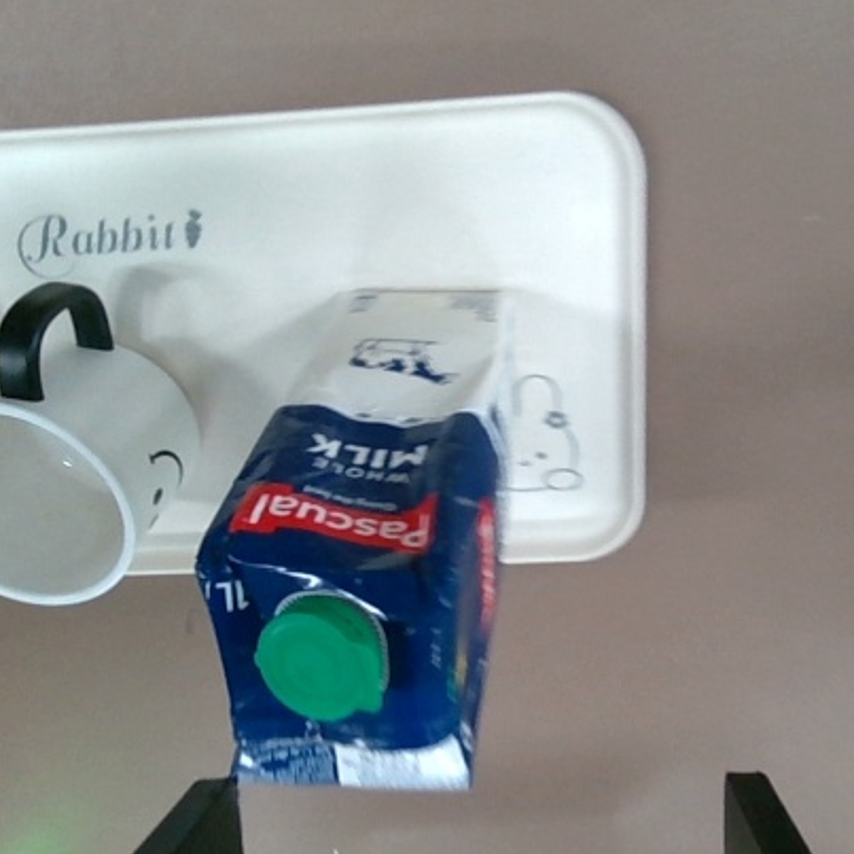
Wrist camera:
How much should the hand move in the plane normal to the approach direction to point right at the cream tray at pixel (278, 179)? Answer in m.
Left: 0.096 m, up: 0.168 m
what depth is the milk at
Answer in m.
0.203 m
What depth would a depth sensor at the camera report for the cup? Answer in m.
0.387 m
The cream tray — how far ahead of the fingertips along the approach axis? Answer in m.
0.202 m
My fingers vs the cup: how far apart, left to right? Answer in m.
Left: 0.218 m
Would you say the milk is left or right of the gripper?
Left
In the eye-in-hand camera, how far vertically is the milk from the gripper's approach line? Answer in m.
Up: 0.029 m
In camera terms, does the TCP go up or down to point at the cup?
Up
